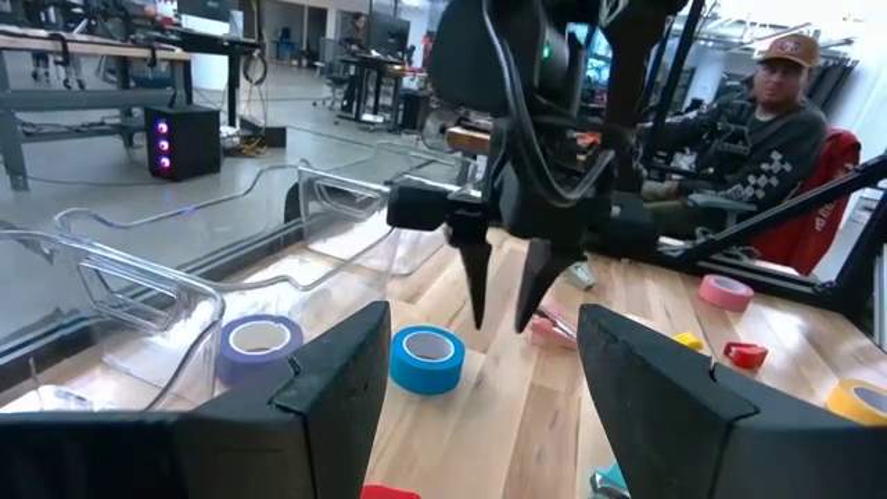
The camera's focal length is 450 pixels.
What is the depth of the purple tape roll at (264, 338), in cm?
32.2
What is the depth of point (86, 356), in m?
0.327
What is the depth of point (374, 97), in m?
4.898
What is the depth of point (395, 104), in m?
4.801
